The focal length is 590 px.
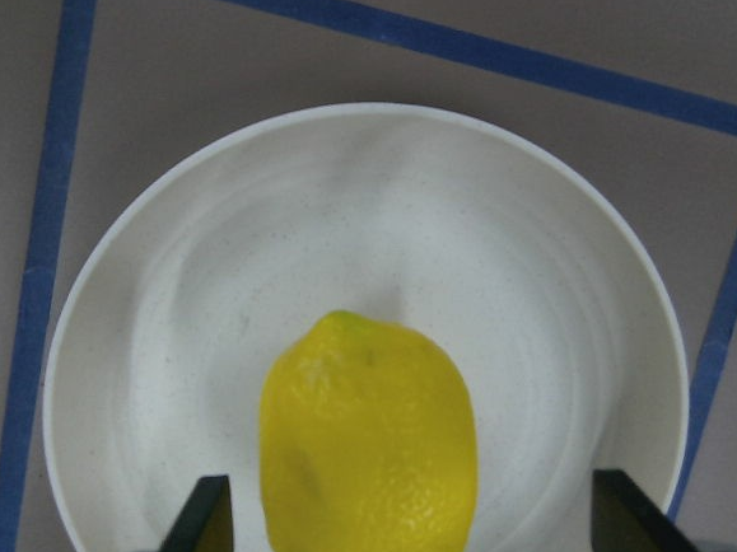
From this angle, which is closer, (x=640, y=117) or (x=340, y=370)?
(x=340, y=370)

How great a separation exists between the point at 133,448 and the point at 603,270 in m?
0.164

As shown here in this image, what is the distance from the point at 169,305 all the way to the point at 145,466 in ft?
0.181

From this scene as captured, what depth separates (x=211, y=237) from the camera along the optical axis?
0.188m

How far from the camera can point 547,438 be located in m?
0.210

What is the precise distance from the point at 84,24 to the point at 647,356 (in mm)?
207

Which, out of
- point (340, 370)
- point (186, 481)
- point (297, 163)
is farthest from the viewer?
point (186, 481)

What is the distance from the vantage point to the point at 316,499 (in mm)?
143

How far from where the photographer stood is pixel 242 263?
193 mm

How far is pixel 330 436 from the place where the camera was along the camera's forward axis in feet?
0.468

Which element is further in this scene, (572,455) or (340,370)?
(572,455)

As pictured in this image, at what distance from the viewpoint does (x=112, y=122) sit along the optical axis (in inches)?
7.39

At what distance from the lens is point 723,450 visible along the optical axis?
220 mm

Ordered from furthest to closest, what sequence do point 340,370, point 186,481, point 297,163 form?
point 186,481
point 297,163
point 340,370

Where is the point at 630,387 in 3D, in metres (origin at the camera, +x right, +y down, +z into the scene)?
(0.088, 0.037, 0.199)

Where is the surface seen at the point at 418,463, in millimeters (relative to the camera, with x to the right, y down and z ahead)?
(12, 45, 142)

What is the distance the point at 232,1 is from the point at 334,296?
9.9 centimetres

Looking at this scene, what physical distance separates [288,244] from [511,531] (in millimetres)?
130

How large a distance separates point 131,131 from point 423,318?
0.113 metres

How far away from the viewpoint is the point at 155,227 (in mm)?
175

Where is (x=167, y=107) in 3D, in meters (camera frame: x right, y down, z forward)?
(-0.064, -0.054, 0.188)

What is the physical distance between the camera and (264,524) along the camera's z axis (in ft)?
0.683
